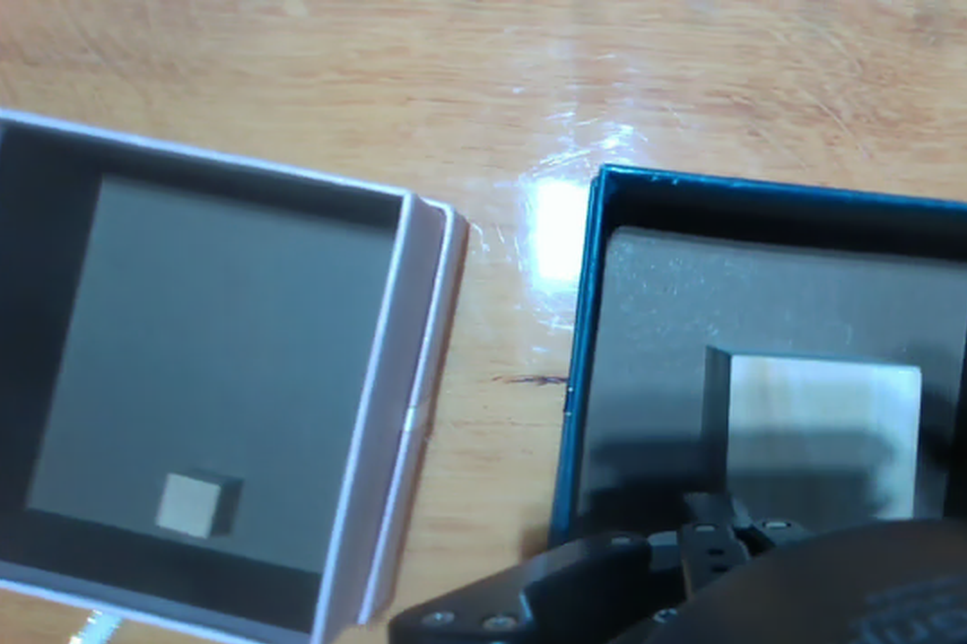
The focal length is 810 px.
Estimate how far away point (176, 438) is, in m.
0.318
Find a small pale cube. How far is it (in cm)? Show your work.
Pixel: (200, 494)
Edges: (162, 497), (234, 512)
Span in the image = √((234 - 162)² + (512 - 497)²) = 74 px
Actual span ≈ 2.6 cm
Depth = focal length · actual span / span in the image = 810 · 2.6 / 74 = 28.5 cm
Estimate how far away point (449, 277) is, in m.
0.309
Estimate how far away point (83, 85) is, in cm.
32.9
